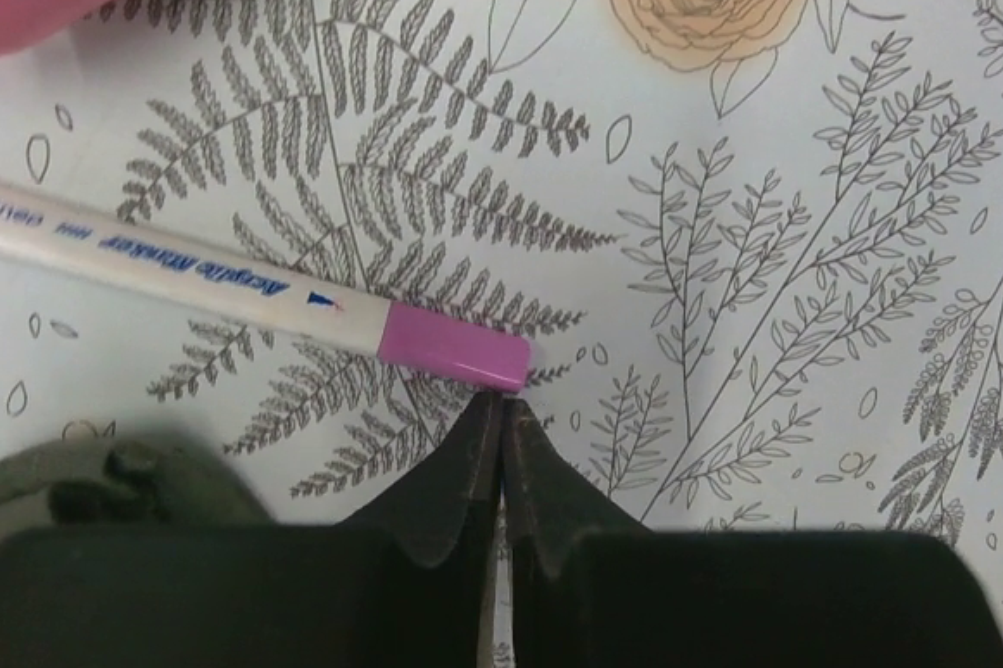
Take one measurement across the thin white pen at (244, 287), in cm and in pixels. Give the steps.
Actual size: about 1.2 cm
Opposite edges: (236, 318), (252, 261)
Size in the image = sqrt((252 - 236)^2 + (318 - 261)^2) = 59 px
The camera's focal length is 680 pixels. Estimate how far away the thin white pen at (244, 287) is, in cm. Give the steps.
Depth = focal length * actual size / size in the image = 680 * 1.2 / 59 = 13.8 cm
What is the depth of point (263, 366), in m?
0.143
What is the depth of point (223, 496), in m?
0.147
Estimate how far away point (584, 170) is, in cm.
13.5
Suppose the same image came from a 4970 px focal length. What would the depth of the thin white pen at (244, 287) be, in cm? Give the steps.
Depth = focal length * actual size / size in the image = 4970 * 1.2 / 59 = 101.1 cm
